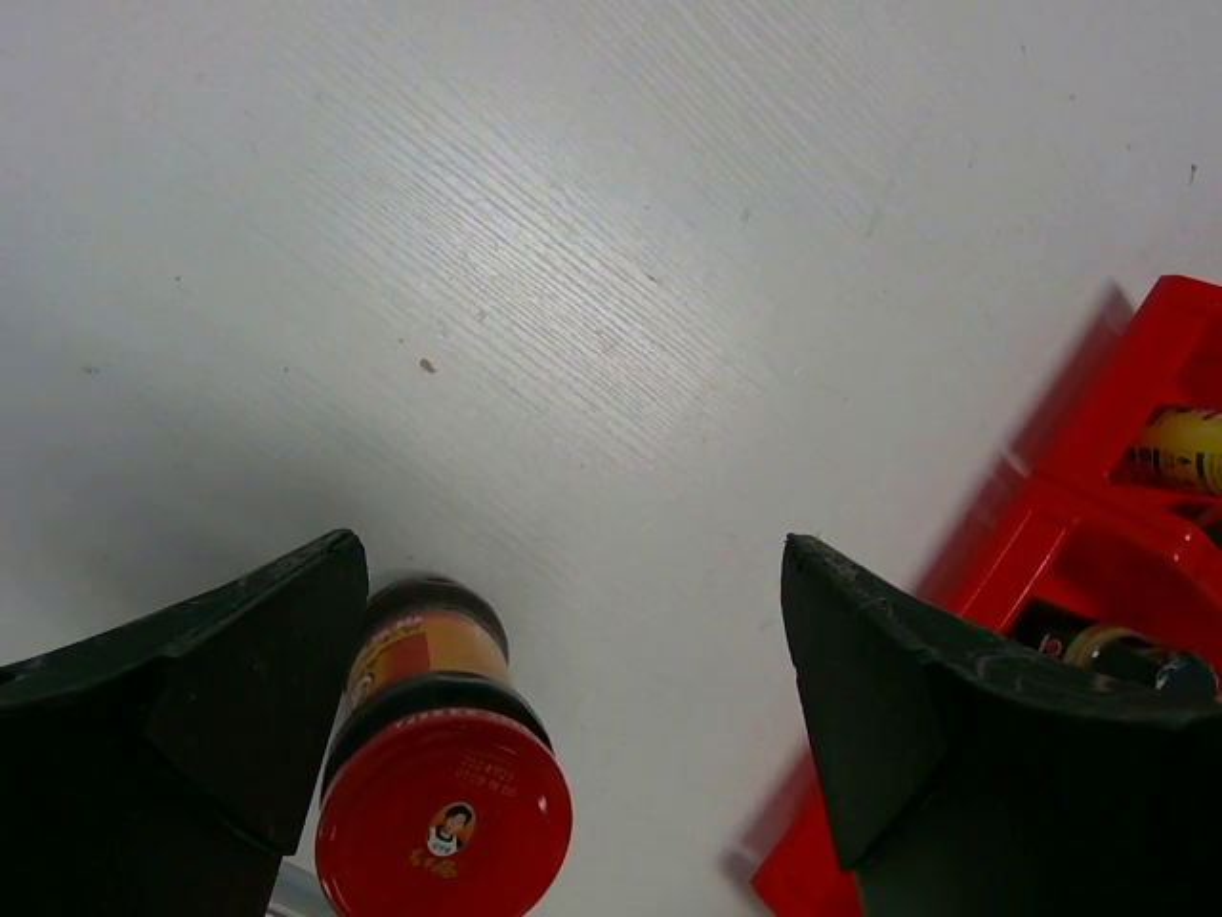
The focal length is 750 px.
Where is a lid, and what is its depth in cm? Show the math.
Pixel: (447, 816)
Opposite edges: (323, 812), (571, 812)
Apparent size = 571 - 323 = 248 px
Physical size ≈ 6.3 cm
Depth = focal length · physical size / apparent size = 750 · 6.3 / 248 = 19.1 cm
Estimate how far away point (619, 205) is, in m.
0.312
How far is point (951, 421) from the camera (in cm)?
37.4
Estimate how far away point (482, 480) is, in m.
0.315
